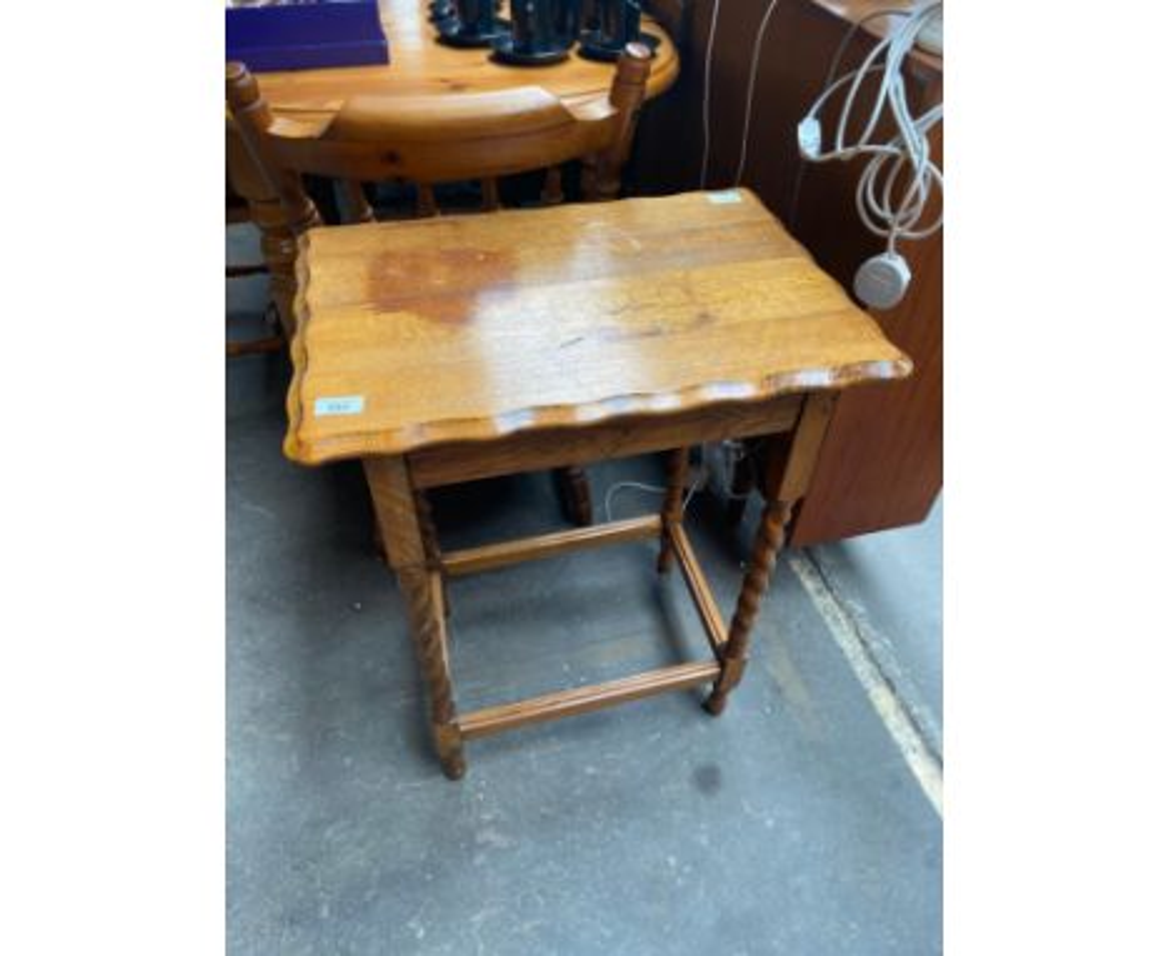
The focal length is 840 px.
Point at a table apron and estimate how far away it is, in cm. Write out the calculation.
Pixel: (599, 441)
Opposite edges: (414, 471), (799, 411)
Size in the image = √((799 − 414)² + (471 − 411)²) = 390 px
True size ≈ 41.8 cm
Depth = focal length × true size / size in the image = 840 × 41.8 / 390 = 90.0 cm
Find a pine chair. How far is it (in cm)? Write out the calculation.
Pixel: (426, 163)
Opposite edges: (241, 178), (626, 148)
Size in the image = √((626 − 241)² + (178 − 148)²) = 386 px
True size ≈ 46.6 cm
Depth = focal length × true size / size in the image = 840 × 46.6 / 386 = 101.4 cm
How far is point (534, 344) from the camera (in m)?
0.879
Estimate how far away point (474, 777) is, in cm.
135.5
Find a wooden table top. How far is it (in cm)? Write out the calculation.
Pixel: (561, 321)
Opposite edges: (296, 346), (861, 311)
Size in the image = √((861 − 296)² + (346 − 311)²) = 566 px
True size ≈ 61.7 cm
Depth = focal length × true size / size in the image = 840 × 61.7 / 566 = 91.6 cm
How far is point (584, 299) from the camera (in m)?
0.938
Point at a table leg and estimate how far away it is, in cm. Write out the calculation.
Pixel: (771, 531)
Opposite edges: (714, 711), (816, 394)
Size in the image = √((816 − 714)² + (711 − 394)²) = 333 px
True size ≈ 41.5 cm
Depth = focal length × true size / size in the image = 840 × 41.5 / 333 = 104.7 cm
